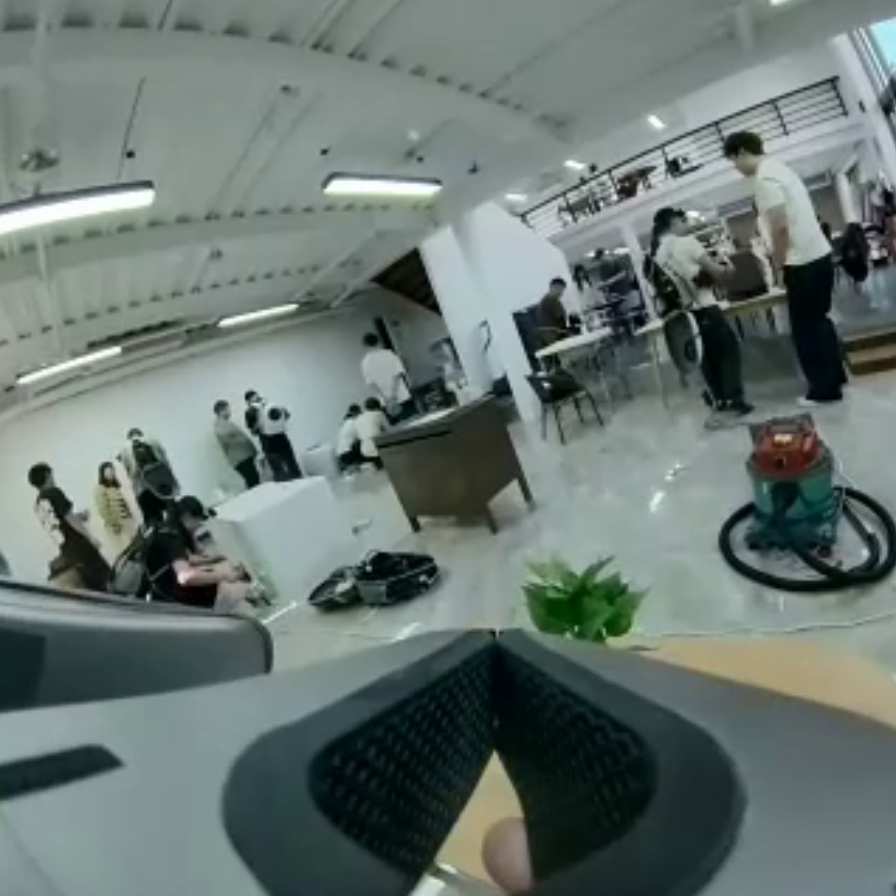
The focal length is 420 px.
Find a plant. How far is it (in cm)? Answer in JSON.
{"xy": [579, 598], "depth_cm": 54.3}
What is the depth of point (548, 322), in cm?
506.1
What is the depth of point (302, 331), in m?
5.932
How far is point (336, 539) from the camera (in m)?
3.259
